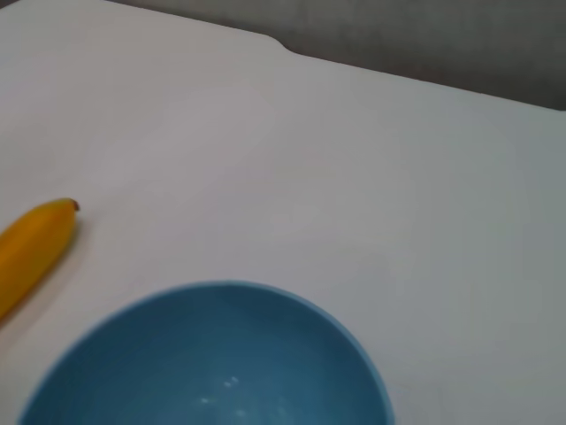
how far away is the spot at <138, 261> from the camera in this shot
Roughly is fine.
37 centimetres
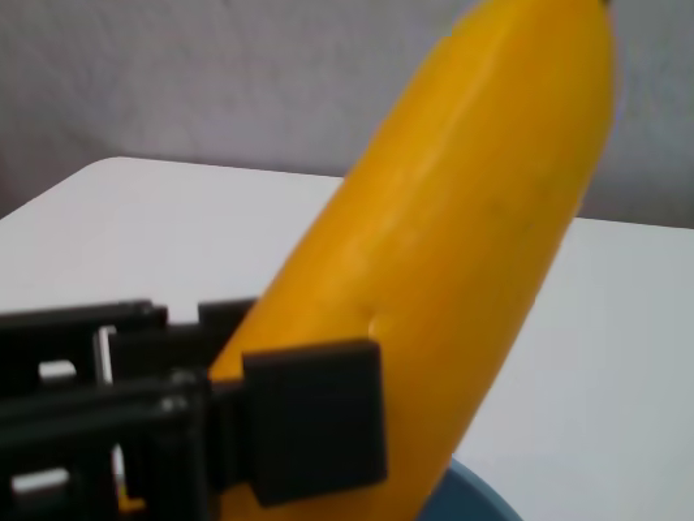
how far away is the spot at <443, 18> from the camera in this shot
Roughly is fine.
55 centimetres
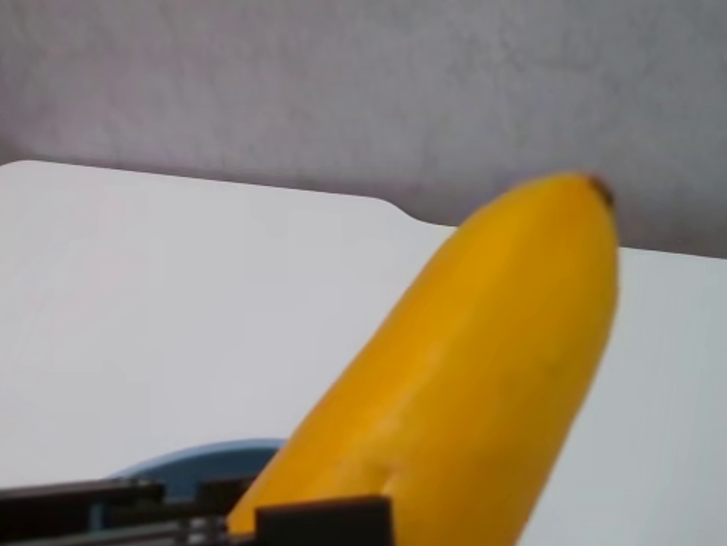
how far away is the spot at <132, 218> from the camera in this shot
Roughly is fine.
70 centimetres
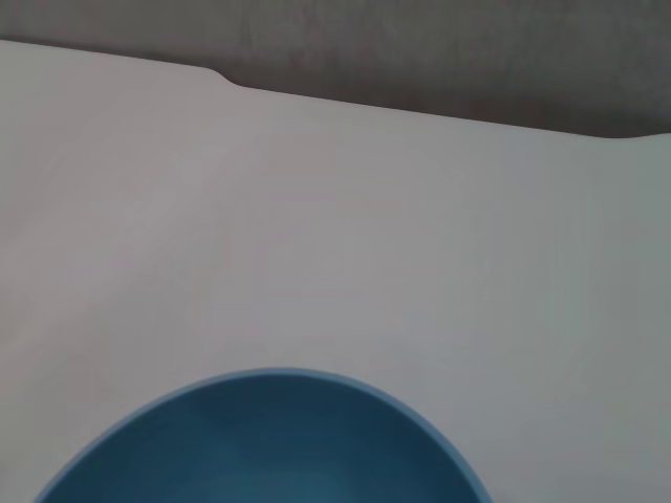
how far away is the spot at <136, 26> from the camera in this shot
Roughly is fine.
63 centimetres
